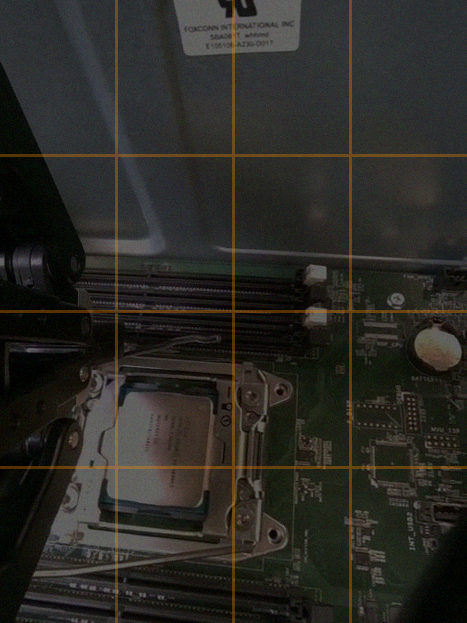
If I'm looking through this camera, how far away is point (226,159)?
about 5.3 inches
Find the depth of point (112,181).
about 6.1 inches
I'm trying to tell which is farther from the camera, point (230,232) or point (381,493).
point (230,232)
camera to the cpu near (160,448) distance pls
about 6.0 inches
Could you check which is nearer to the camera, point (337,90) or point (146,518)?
point (337,90)
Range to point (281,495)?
about 5.9 inches
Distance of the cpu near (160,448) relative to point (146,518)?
about 1.0 inches
